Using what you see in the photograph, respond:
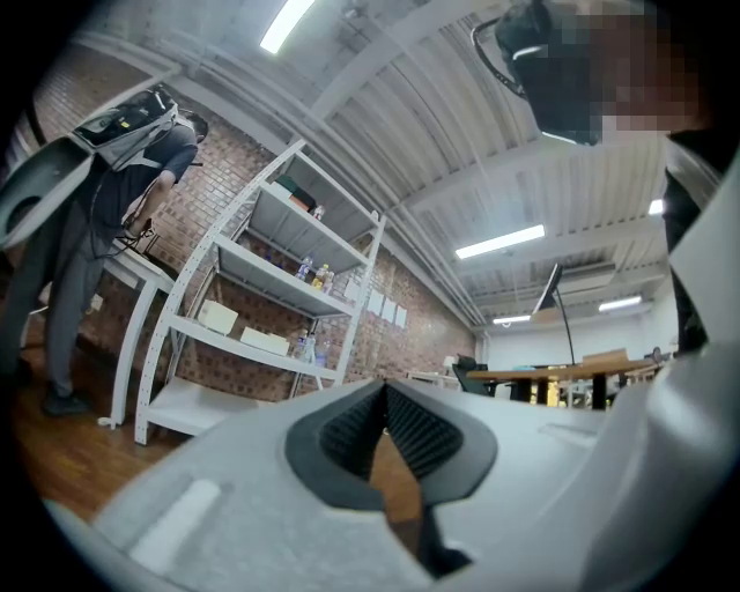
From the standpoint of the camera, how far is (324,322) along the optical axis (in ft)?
5.216

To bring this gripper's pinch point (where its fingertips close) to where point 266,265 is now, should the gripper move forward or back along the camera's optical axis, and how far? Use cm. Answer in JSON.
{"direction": "forward", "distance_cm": 65.2}

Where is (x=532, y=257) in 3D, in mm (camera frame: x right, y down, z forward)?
(2482, -576, 2161)

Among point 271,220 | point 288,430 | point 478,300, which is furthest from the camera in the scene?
point 478,300

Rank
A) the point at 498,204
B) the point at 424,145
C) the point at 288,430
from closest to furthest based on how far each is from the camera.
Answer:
the point at 288,430, the point at 424,145, the point at 498,204

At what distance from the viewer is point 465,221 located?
231.2 centimetres

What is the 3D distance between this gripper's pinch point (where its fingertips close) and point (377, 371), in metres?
2.017

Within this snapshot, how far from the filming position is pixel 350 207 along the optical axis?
1.329m

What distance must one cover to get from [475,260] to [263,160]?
334.7 centimetres

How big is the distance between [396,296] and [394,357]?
822 millimetres

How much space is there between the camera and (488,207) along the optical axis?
199.4 centimetres

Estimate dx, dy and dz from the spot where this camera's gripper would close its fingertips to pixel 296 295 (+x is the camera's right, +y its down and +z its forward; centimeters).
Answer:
(-53.7, -4.2, 101.4)

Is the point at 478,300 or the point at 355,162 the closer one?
the point at 355,162

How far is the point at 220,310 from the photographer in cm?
64.2

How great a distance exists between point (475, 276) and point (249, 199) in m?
3.803

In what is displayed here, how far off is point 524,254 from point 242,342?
137.98 inches

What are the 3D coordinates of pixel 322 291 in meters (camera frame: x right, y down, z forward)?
(-0.327, -0.012, 1.057)

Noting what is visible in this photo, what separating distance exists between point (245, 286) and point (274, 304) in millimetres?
270

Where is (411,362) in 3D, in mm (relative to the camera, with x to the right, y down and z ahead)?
(526, 994, 2390)

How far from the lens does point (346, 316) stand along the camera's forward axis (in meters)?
1.197

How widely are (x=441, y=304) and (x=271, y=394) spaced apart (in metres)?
3.122

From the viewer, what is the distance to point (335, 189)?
1.152m

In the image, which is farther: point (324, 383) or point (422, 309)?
point (422, 309)

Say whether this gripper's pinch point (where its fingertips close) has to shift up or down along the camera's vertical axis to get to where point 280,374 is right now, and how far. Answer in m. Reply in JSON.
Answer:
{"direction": "down", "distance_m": 0.583}

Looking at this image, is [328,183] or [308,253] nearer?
[328,183]

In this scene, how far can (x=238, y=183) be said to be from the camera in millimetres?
1139

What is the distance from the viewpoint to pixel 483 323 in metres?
4.308
